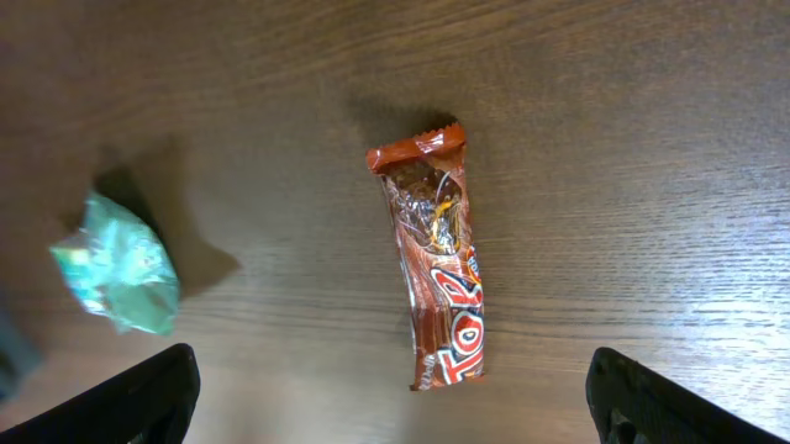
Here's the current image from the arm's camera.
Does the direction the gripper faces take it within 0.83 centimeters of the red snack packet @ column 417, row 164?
No
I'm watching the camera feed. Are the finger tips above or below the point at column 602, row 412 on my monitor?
Above
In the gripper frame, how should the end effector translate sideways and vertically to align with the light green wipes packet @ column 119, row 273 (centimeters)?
20.2 centimeters to the left and 8.6 centimeters down
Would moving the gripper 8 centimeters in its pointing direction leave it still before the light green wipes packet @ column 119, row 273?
Yes
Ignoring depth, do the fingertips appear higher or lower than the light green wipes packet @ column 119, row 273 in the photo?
Lower
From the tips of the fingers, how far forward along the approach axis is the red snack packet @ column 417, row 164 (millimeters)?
117 millimeters
